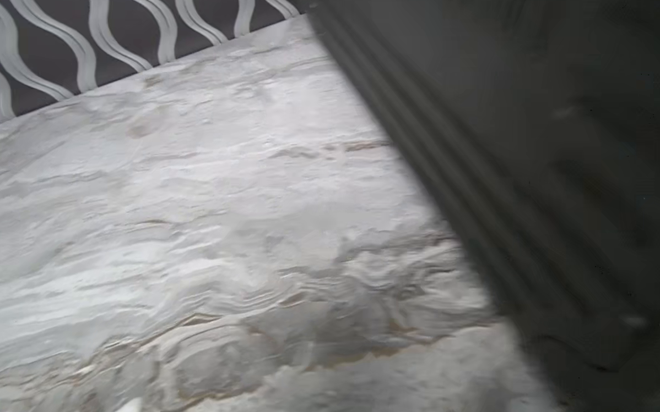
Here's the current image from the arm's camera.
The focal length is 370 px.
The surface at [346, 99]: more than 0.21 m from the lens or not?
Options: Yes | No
Yes
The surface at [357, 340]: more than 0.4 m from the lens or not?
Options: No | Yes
No
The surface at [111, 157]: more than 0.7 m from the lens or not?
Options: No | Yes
No
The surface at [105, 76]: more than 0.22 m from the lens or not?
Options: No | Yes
Yes
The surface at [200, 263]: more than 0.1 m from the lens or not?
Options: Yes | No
Yes
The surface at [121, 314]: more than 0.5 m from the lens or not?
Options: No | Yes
No
